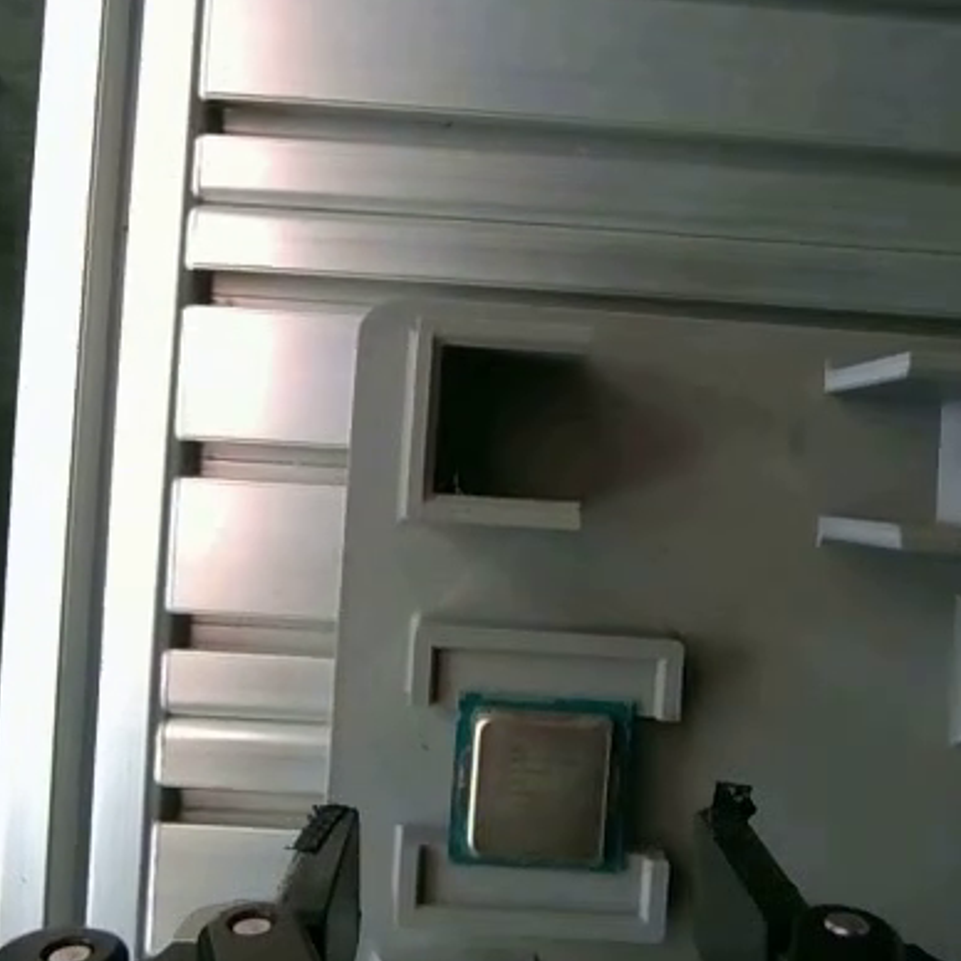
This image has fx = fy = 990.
To fit around the cpu, the fingers should spread thirty-six millimetres.
The depth of the worktop is two hundred thirty millimetres.
